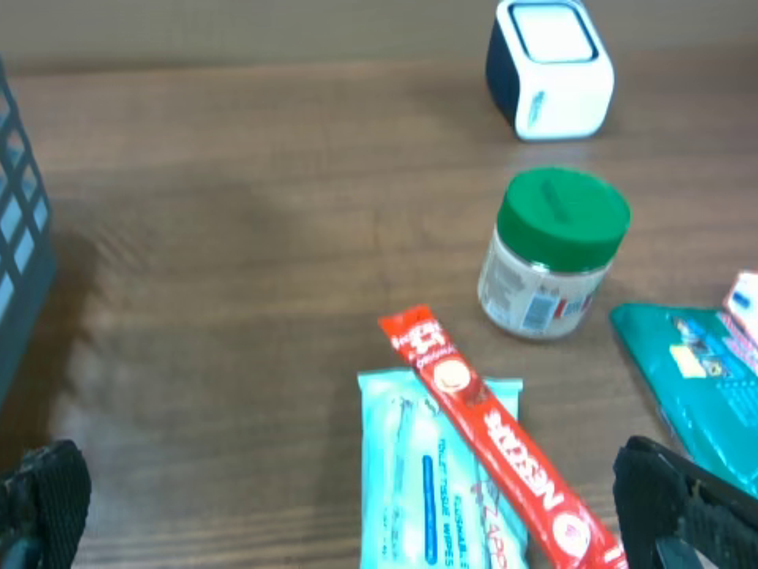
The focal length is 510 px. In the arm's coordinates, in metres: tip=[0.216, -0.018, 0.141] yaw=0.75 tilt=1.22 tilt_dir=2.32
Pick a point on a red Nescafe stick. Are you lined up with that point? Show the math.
Red Nescafe stick: pixel (578, 542)
Spot straight below the gripper: below the image
Gap right in the image: about 0.092 m
Gap up in the image: about 0.025 m
Image right, in the arm's axes = (cos(yaw), sin(yaw)) = (cos(0.75), sin(0.75)) = (0.732, 0.682)
Image up, in the arm's axes = (-sin(yaw), cos(yaw)) = (-0.682, 0.732)
Move = gap right * image right + gap up * image up = 0.092 * (0.732, 0.682) + 0.025 * (-0.682, 0.732) = (0.050, 0.081) m
Goal = tip + move = (0.216, -0.018) + (0.050, 0.081) = (0.266, 0.063) m
Distance to move = sqrt(0.050^2 + 0.081^2) = 0.095 m
Lined up (within 0.02 m)? 0.095 >= 0.02, so no
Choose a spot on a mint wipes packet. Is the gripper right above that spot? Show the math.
Mint wipes packet: pixel (441, 522)
Spot straight below the gripper: below the image
Gap right in the image: about 0.038 m
Gap up in the image: about 0.034 m
Image right, in the arm's axes = (cos(yaw), sin(yaw)) = (cos(0.75), sin(0.75)) = (0.732, 0.682)
Image up, in the arm's axes = (-sin(yaw), cos(yaw)) = (-0.682, 0.732)
Move = gap right * image right + gap up * image up = 0.038 * (0.732, 0.682) + 0.034 * (-0.682, 0.732) = (0.005, 0.051) m
Goal = tip + move = (0.216, -0.018) + (0.005, 0.051) = (0.221, 0.033) m
Distance to move = sqrt(0.005^2 + 0.051^2) = 0.051 m
Lined up (within 0.02 m)? 0.051 >= 0.02, so no
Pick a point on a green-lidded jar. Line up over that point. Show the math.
Green-lidded jar: pixel (564, 211)
Spot straight below the gripper: below the image
Gap right in the image: about 0.112 m
Gap up in the image: about 0.174 m
Image right, in the arm's axes = (cos(yaw), sin(yaw)) = (cos(0.75), sin(0.75)) = (0.732, 0.682)
Image up, in the arm's axes = (-sin(yaw), cos(yaw)) = (-0.682, 0.732)
Move = gap right * image right + gap up * image up = 0.112 * (0.732, 0.682) + 0.174 * (-0.682, 0.732) = (-0.037, 0.204) m
Goal = tip + move = (0.216, -0.018) + (-0.037, 0.204) = (0.179, 0.186) m
Distance to move = sqrt((-0.037)^2 + 0.204^2) = 0.207 m
Lined up to begin with (within 0.02 m)? 0.207 >= 0.02, so no
